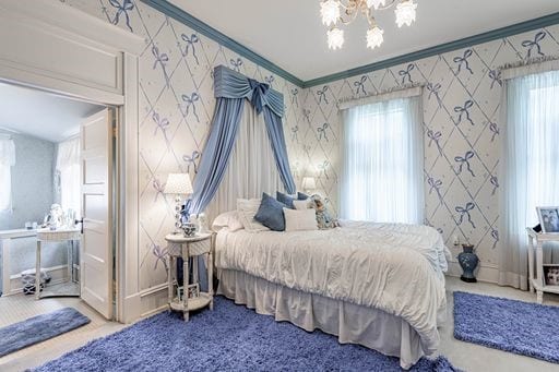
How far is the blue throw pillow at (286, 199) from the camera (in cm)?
345.8
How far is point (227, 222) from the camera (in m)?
3.074
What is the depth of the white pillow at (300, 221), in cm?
305.3
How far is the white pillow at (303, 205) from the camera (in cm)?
329.7
